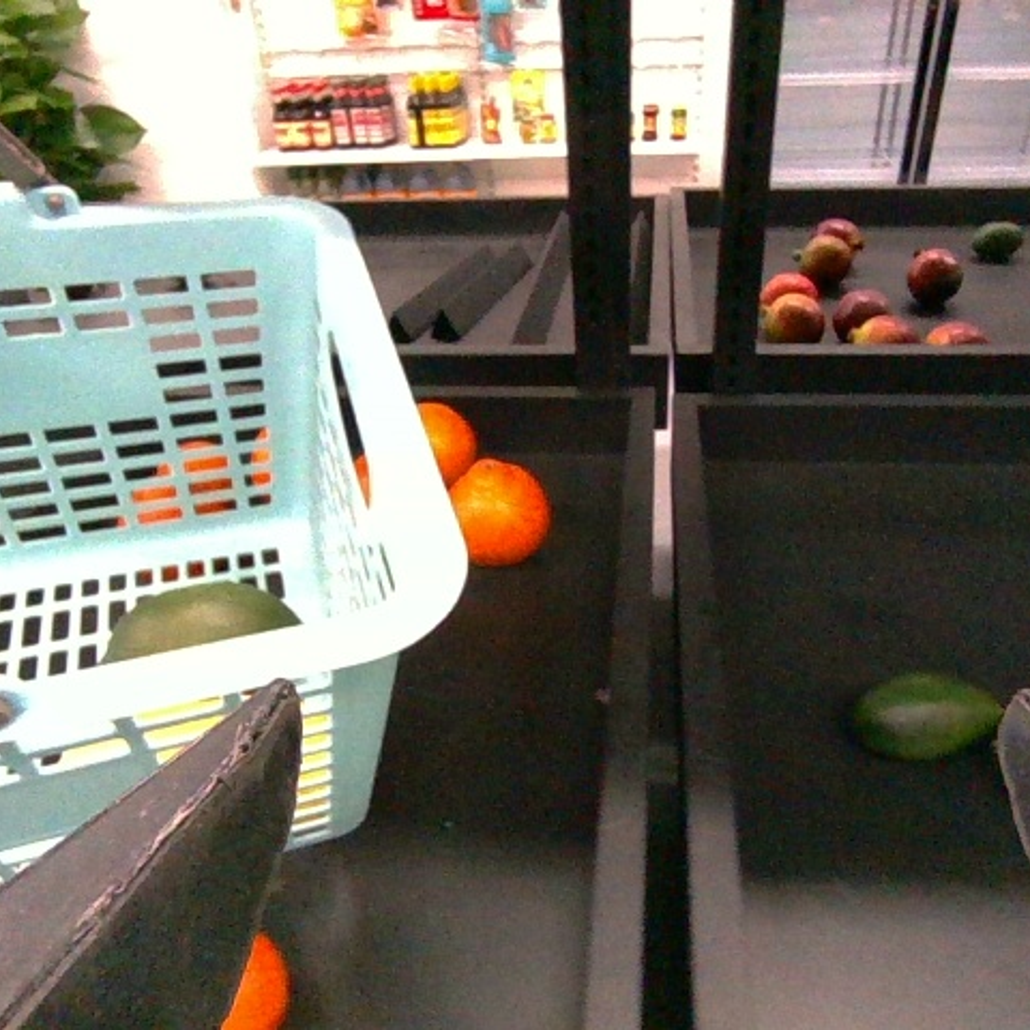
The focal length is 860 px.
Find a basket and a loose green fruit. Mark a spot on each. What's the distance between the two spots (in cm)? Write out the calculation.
Basket: at (172, 494), depth ≈ 48.5 cm
Loose green fruit: at (925, 715), depth ≈ 55.1 cm
Offset in the image plane ≈ 47.7 cm
Depth offset = 55.1 - 48.5 = 6.6 cm
Straight-line distance = √(offset in the image plane² + depth offset²) = √(47.7² + 6.6²) = 48.2 cm
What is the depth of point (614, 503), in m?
0.740
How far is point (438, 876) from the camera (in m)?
0.455
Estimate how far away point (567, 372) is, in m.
0.779
